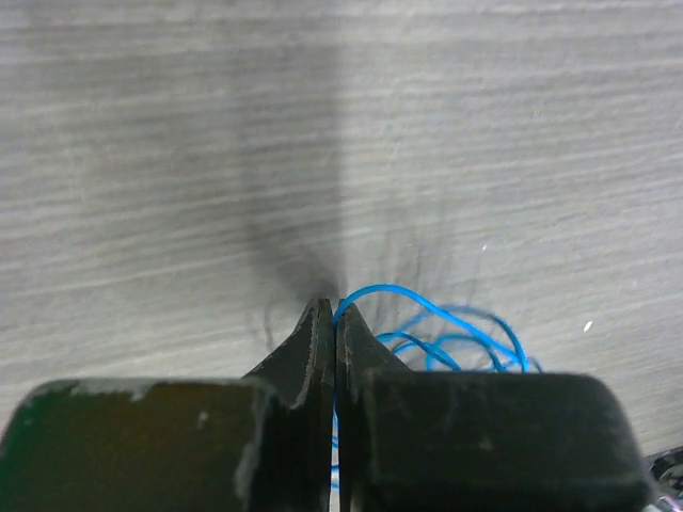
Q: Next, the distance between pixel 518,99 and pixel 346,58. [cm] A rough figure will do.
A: 6
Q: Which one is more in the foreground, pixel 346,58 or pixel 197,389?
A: pixel 197,389
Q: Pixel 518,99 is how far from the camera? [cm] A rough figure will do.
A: 13
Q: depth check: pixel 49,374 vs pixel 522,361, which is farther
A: pixel 522,361
